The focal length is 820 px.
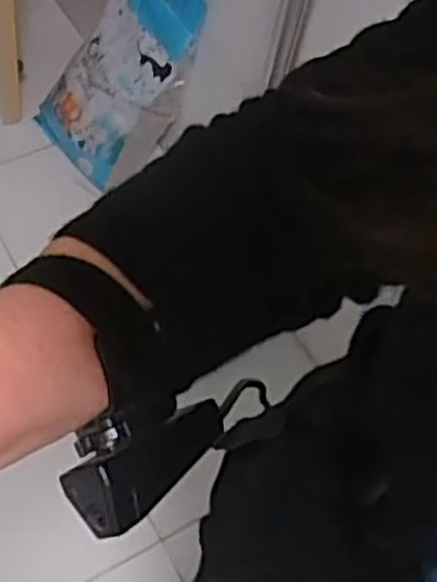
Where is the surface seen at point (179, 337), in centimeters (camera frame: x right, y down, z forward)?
(-1.7, 2.0, 36.1)

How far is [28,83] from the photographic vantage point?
70.70 inches

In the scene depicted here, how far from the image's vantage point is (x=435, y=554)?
0.917ft

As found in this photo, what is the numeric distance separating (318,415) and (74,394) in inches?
6.34

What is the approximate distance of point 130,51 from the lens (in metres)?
1.484

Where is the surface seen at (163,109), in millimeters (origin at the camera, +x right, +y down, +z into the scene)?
(-106, -351, 1557)

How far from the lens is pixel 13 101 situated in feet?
5.896

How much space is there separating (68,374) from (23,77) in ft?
5.322

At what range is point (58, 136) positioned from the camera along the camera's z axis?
1623 mm

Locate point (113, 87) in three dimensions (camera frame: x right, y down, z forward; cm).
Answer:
(-19.6, -38.1, 149.6)

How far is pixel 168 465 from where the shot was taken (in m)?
0.349

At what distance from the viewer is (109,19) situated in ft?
4.994

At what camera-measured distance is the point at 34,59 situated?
1788mm

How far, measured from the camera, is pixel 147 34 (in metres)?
1.459
